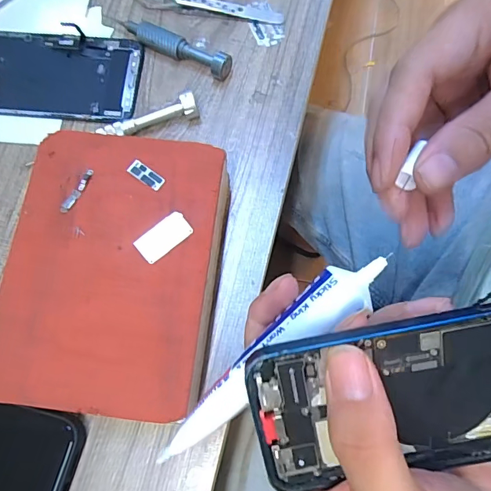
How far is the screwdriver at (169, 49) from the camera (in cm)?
31.2
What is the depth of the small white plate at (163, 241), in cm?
23.9
